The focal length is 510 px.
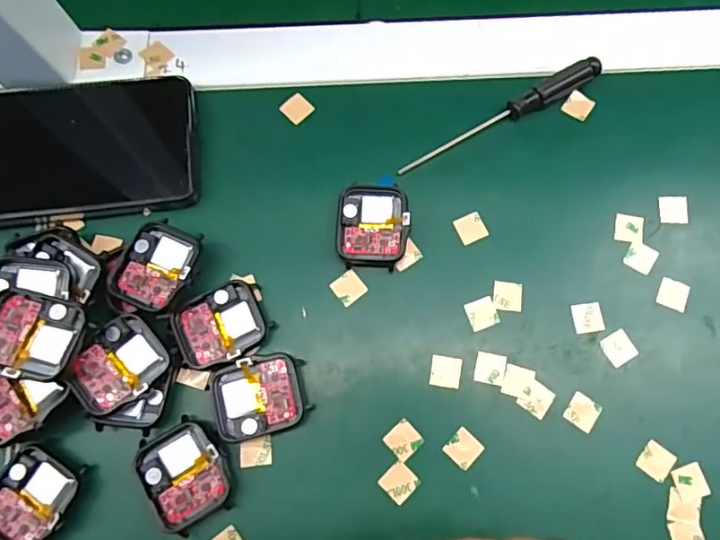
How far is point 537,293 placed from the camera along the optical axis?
0.271 meters

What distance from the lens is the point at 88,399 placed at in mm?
252

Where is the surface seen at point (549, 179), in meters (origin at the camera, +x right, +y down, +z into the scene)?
(0.108, -0.051, 0.286)

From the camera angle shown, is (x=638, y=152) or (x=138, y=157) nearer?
(x=638, y=152)

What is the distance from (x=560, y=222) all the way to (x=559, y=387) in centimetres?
9.0

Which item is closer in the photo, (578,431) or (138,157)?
(578,431)

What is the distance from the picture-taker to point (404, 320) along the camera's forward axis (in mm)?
273

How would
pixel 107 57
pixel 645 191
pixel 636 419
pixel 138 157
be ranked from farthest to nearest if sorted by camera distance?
pixel 138 157 → pixel 107 57 → pixel 645 191 → pixel 636 419

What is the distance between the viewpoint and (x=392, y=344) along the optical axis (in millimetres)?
269

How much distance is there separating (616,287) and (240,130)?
0.752 feet

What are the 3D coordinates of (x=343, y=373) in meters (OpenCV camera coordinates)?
(-0.008, 0.053, 0.267)

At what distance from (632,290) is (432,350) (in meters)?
0.113

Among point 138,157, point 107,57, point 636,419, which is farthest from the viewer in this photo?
point 138,157

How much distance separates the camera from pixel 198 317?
272 millimetres

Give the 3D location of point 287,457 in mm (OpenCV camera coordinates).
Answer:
(-36, 94, 261)

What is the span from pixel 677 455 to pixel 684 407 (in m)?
0.024

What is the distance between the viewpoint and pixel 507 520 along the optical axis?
24.7 centimetres

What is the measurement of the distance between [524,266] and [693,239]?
0.318 ft

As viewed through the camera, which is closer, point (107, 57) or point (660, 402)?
point (660, 402)

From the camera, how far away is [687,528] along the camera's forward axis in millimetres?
239

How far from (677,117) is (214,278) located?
0.930 ft

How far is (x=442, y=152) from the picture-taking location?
293 mm

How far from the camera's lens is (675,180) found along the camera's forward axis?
11.15 inches
